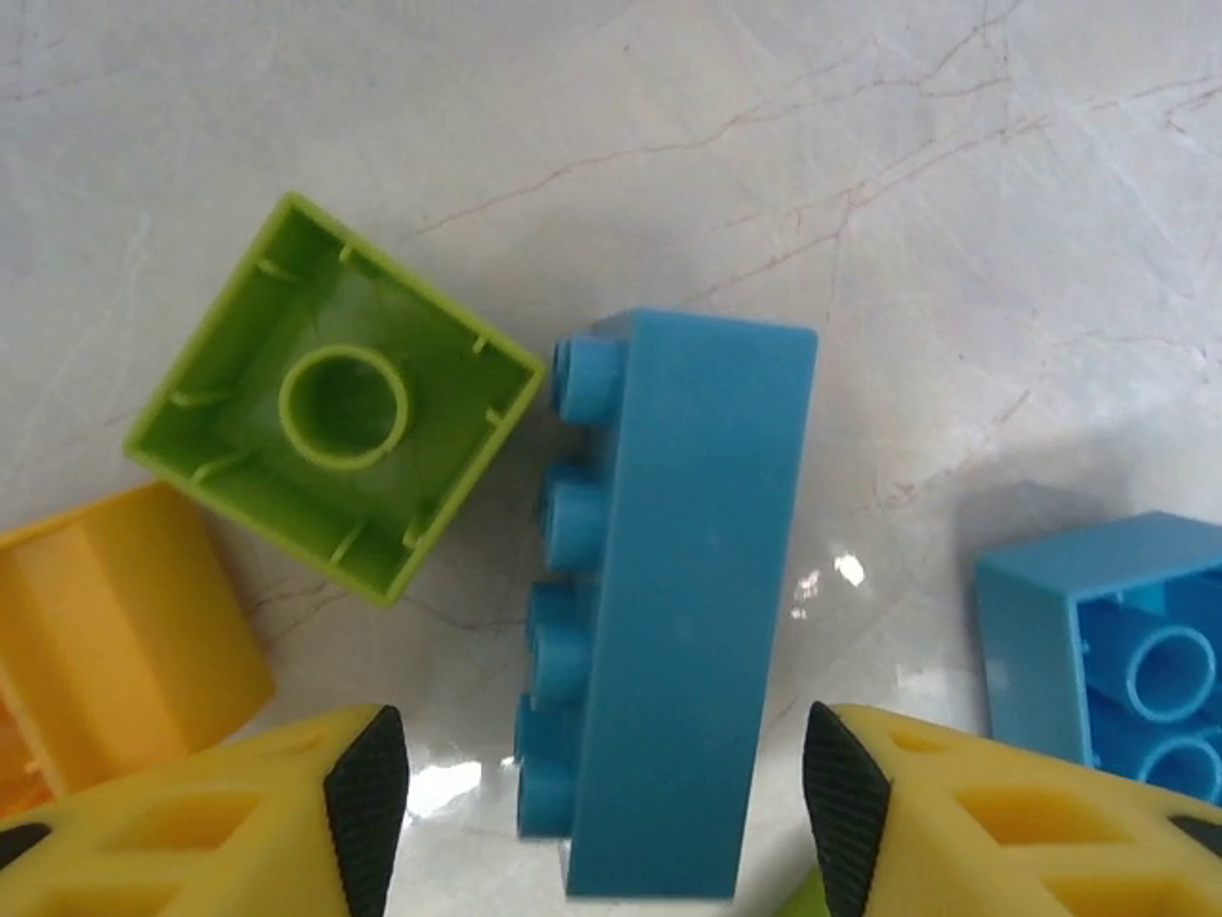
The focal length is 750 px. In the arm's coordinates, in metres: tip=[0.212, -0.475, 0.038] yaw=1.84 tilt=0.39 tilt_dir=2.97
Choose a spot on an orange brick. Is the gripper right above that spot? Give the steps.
Orange brick: pixel (117, 631)
Going straight down, the gripper lands at: (606, 744)
Offset right in the picture ~ -0.055 m
Offset up in the picture ~ 0.018 m
Picture right, in the arm's axes = (cos(yaw), sin(yaw)) = (cos(1.84), sin(1.84)) = (-0.266, 0.964)
Picture up, in the arm's axes = (-sin(yaw), cos(yaw)) = (-0.964, -0.266)
Move = offset right * picture right + offset up * picture up = -0.055 * (-0.266, 0.964) + 0.018 * (-0.964, -0.266) = (-0.003, -0.058) m
Goal = tip + move = (0.212, -0.475) + (-0.003, -0.058) = (0.209, -0.533) m
Length of the move = sqrt((-0.003)**2 + (-0.058)**2) = 0.058 m
Lined up (within 0.02 m)? 0.058 >= 0.02, so no
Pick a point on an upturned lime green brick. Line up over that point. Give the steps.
Upturned lime green brick: pixel (337, 394)
Going straight down, the gripper lands at: (606, 744)
Offset right in the picture ~ -0.033 m
Offset up in the picture ~ 0.043 m
Picture right, in the arm's axes = (cos(yaw), sin(yaw)) = (cos(1.84), sin(1.84)) = (-0.266, 0.964)
Picture up, in the arm's axes = (-sin(yaw), cos(yaw)) = (-0.964, -0.266)
Move = offset right * picture right + offset up * picture up = -0.033 * (-0.266, 0.964) + 0.043 * (-0.964, -0.266) = (-0.033, -0.043) m
Goal = tip + move = (0.212, -0.475) + (-0.033, -0.043) = (0.179, -0.518) m
Length of the move = sqrt((-0.033)**2 + (-0.043)**2) = 0.054 m
Lined up before moving (within 0.02 m)? 0.054 >= 0.02, so no
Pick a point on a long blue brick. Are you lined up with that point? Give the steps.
Long blue brick: pixel (671, 612)
Going straight down, the gripper lands at: (606, 744)
Offset right in the picture ~ 0.004 m
Offset up in the picture ~ 0.021 m
Picture right, in the arm's axes = (cos(yaw), sin(yaw)) = (cos(1.84), sin(1.84)) = (-0.266, 0.964)
Picture up, in the arm's axes = (-sin(yaw), cos(yaw)) = (-0.964, -0.266)
Move = offset right * picture right + offset up * picture up = 0.004 * (-0.266, 0.964) + 0.021 * (-0.964, -0.266) = (-0.021, -0.002) m
Goal = tip + move = (0.212, -0.475) + (-0.021, -0.002) = (0.191, -0.477) m
Length of the move = sqrt((-0.021)**2 + (-0.002)**2) = 0.021 m
Lined up (within 0.02 m)? 0.021 >= 0.02, so no
